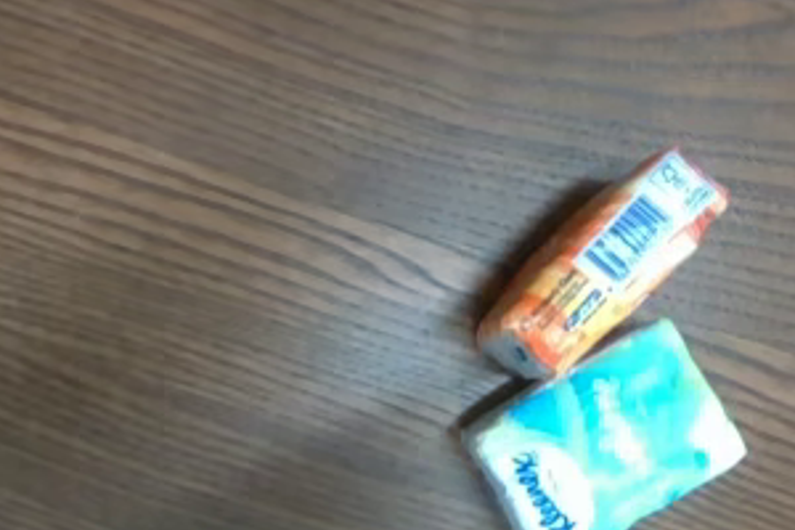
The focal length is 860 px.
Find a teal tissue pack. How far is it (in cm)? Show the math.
Pixel: (616, 435)
Endpoints: (503, 511), (708, 388)
Size in pixels = √((708 − 503)² + (511 − 388)²) = 239 px
Physical size ≈ 7.4 cm
Distance from the camera = focal length × physical size / size in pixels = 860 × 7.4 / 239 = 26.6 cm
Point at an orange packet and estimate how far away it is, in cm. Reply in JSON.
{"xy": [621, 245], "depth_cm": 24.6}
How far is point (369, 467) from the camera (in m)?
0.282
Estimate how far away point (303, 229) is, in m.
0.285
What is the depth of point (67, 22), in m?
0.280
